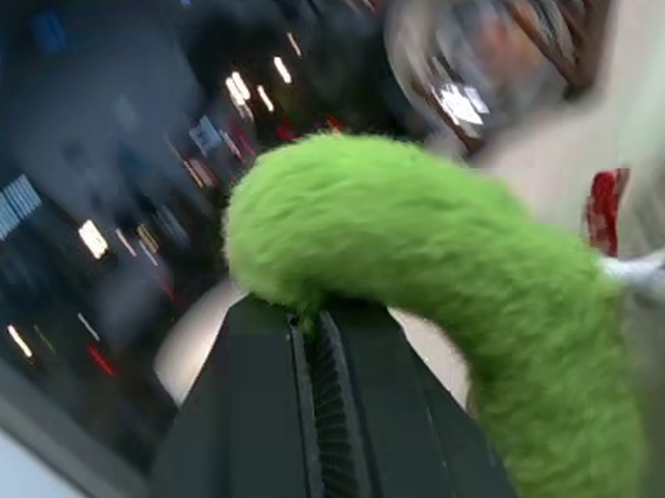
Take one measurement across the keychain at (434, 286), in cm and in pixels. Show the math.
Actual size ≈ 6.3 cm
Edge pixels: (294, 143), (637, 492)
Size in the image = √((637 - 294)² + (492 - 143)²) = 489 px
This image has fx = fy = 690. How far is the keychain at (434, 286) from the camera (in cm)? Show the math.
Distance from the camera = focal length × actual size / size in the image = 690 × 6.3 / 489 = 8.9 cm
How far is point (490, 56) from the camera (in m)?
0.561
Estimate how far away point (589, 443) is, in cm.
8.4
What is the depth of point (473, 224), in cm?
8.3
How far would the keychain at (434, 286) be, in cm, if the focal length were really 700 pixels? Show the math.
Distance from the camera = focal length × actual size / size in the image = 700 × 6.3 / 489 = 9.0 cm
